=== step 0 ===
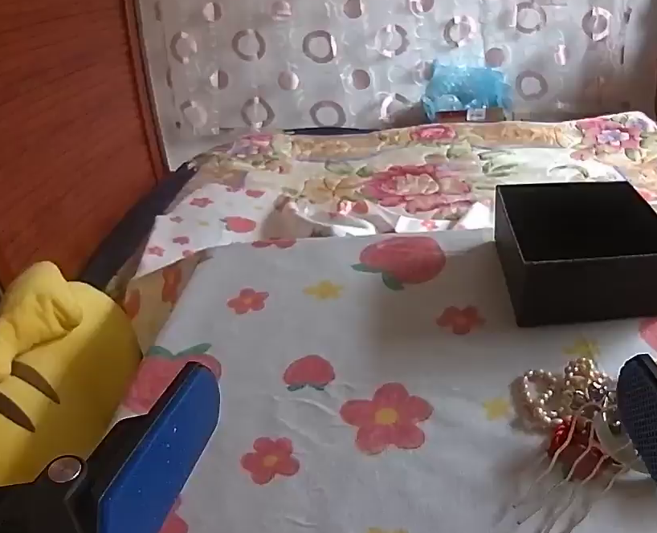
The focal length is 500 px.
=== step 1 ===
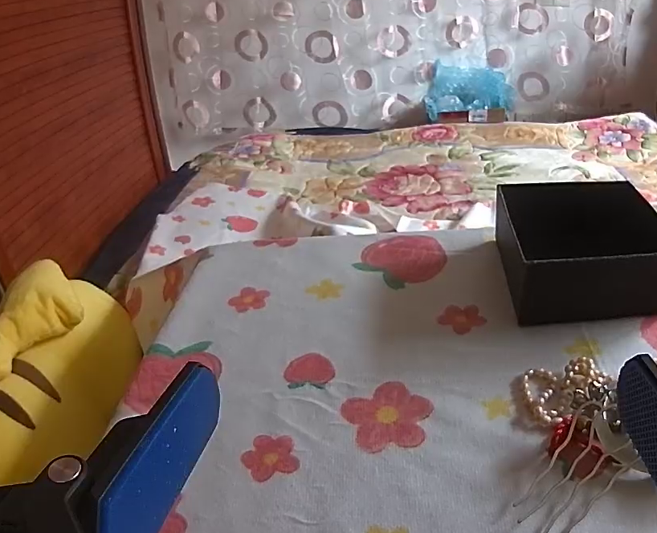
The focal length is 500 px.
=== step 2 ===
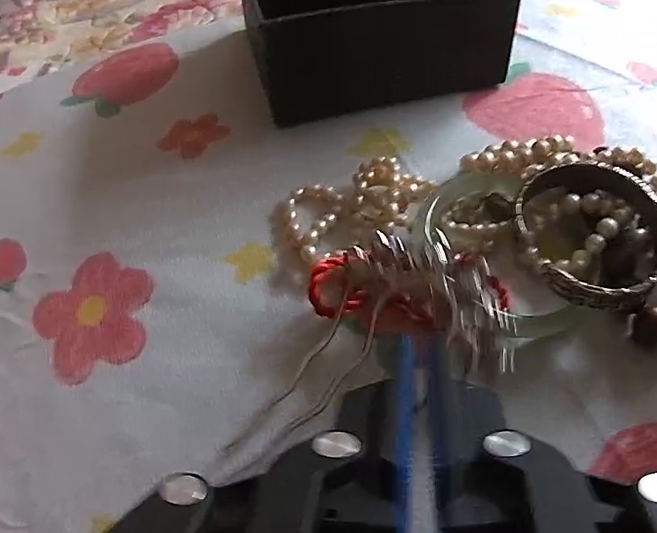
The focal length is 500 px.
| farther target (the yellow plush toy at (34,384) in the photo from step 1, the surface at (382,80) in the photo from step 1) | The surface at (382,80) in the photo from step 1. |
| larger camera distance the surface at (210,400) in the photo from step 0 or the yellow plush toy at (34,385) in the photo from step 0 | The yellow plush toy at (34,385) in the photo from step 0. |
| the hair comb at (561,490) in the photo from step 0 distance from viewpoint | 22.3 centimeters. |
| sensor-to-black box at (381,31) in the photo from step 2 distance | 20.0 centimeters. |
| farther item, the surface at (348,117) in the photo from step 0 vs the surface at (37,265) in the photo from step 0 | The surface at (348,117) in the photo from step 0. |
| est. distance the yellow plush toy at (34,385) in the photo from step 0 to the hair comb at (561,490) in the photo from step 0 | 53.1 centimeters. |
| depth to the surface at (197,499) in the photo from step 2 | 7.2 centimeters. |
